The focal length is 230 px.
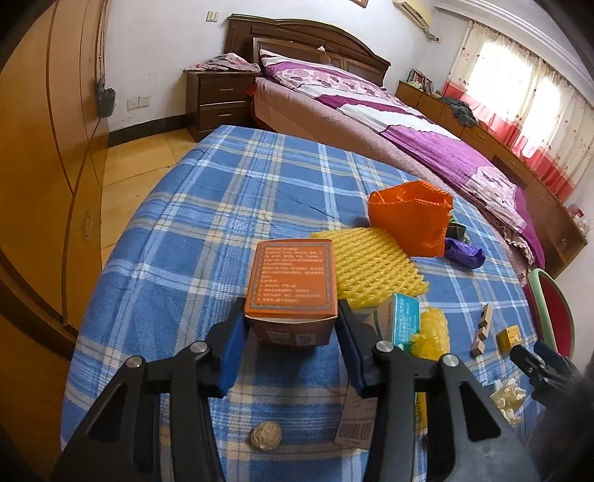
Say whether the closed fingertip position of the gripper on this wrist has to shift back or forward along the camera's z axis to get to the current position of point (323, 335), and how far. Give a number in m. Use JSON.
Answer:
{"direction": "back", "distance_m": 0.020}

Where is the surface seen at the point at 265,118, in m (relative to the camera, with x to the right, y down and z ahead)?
(-0.188, -0.830, 1.318)

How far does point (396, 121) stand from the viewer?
3.300 ft

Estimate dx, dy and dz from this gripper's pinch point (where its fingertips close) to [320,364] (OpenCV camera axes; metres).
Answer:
(0.017, 0.042, 0.001)

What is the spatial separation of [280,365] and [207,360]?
68 millimetres

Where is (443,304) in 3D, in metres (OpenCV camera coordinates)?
(0.149, 0.060, 0.187)

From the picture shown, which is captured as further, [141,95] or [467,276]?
[141,95]

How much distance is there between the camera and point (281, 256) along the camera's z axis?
0.124m

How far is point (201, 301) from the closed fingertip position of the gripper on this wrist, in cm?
6.3

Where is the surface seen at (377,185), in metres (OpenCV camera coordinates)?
(0.119, -0.085, 0.305)

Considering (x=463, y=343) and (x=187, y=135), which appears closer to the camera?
(x=463, y=343)

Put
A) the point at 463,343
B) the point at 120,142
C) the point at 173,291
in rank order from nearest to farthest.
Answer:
the point at 173,291 < the point at 463,343 < the point at 120,142

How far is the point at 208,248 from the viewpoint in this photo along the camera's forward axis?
0.170m

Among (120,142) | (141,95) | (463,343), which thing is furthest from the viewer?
(120,142)

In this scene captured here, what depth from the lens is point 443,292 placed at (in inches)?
7.81

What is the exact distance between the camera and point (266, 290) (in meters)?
0.108

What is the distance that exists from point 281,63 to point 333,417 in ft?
6.154

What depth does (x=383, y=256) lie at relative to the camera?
0.176 meters

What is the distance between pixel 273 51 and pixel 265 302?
1988mm

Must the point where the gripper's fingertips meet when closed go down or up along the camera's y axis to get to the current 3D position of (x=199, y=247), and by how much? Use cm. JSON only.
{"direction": "up", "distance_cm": 3.3}

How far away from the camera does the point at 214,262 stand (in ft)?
0.536

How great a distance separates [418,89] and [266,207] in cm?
355.3

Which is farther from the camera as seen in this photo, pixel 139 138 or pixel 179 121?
pixel 179 121

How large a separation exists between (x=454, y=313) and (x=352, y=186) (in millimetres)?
197

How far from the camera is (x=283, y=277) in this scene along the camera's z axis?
0.114 m

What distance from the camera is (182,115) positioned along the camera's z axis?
1415 mm

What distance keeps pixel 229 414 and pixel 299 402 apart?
1.65 inches
